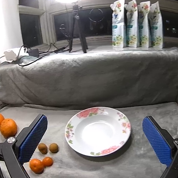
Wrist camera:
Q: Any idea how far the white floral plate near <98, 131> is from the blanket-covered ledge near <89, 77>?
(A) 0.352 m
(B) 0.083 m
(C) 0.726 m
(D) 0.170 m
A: D
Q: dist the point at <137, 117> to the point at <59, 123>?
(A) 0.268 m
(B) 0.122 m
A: A
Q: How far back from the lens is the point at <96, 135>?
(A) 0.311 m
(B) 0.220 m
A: A
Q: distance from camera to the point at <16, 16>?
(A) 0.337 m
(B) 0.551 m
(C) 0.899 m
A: B
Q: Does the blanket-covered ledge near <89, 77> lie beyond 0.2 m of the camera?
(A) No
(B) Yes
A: B
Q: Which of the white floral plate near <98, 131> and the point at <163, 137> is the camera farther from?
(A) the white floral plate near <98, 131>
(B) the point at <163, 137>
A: A
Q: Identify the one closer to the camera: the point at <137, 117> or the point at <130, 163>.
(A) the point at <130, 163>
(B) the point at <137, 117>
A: A
